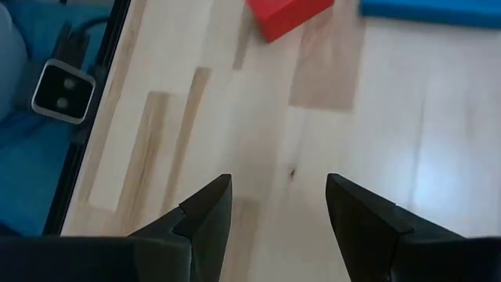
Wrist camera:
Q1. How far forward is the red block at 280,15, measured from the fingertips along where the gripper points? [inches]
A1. Something like 4.2in.

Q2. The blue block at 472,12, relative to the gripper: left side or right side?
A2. That's right.

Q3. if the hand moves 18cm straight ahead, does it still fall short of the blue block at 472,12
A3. nope

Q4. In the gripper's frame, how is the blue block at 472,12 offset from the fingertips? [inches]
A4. It's 4.9in right, 3.0in up and 3.1in forward in the gripper's frame.

